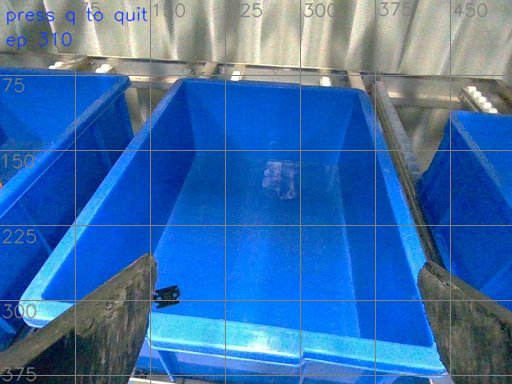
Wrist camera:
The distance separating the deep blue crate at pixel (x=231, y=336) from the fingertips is 15.5 centimetres.
